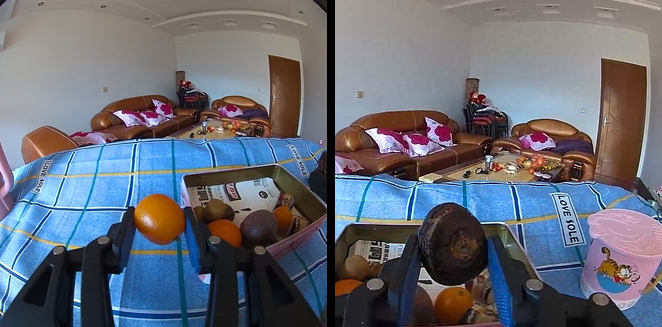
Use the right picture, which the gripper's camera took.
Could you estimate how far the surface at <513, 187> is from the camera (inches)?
Around 14.2 in.
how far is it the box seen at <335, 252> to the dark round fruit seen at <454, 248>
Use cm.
16.8 cm
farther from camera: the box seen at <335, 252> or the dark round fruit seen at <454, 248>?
The box is the more distant one.
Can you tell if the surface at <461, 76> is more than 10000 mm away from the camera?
no
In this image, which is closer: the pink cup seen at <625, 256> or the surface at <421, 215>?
Pretty sure it's the pink cup seen at <625, 256>.
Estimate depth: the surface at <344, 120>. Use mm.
Around 2125 mm.
